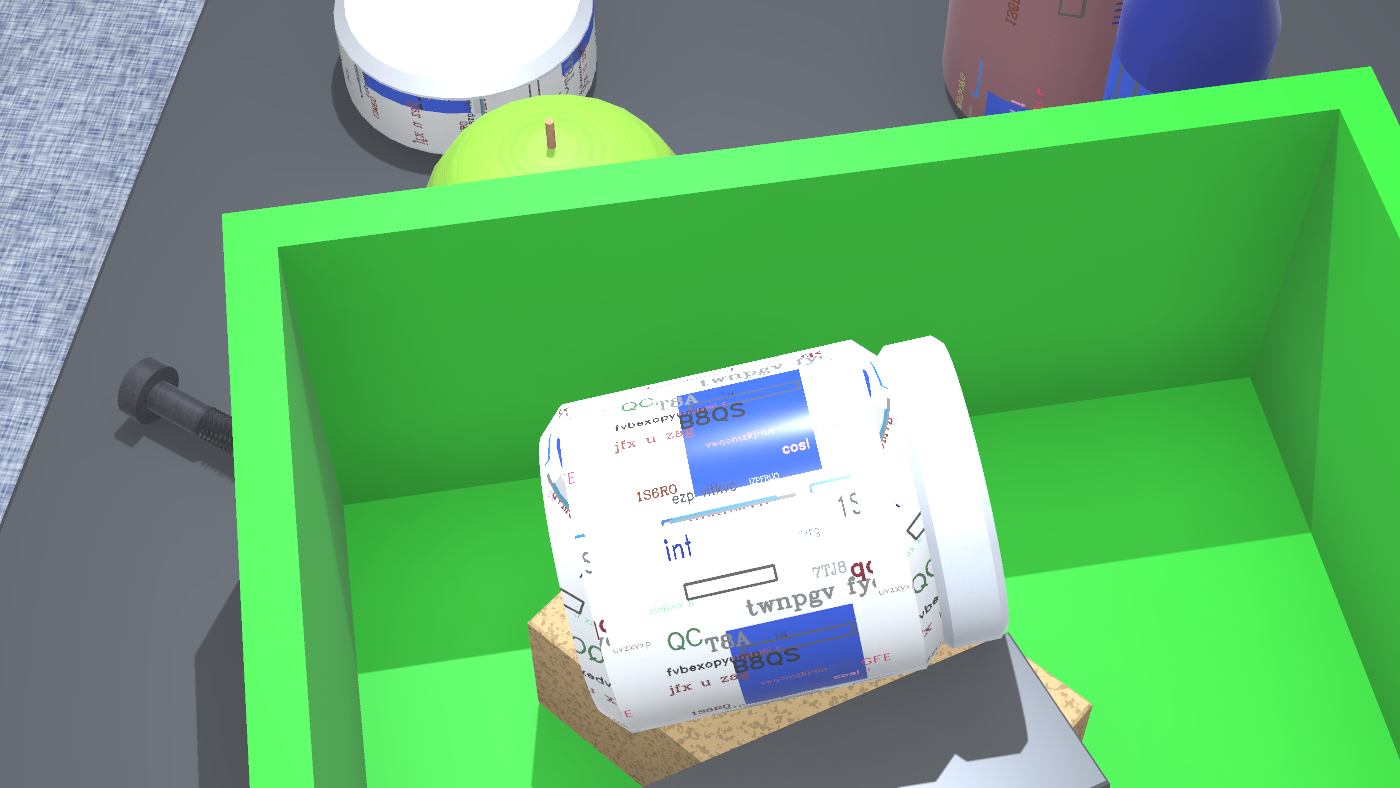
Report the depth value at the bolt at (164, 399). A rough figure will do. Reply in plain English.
25 inches.
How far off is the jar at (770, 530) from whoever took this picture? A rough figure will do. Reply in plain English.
Around 18 inches.
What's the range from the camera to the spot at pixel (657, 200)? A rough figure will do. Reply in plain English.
The depth is 22 inches.
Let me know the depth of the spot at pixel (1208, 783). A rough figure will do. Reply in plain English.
23 inches, roughly.
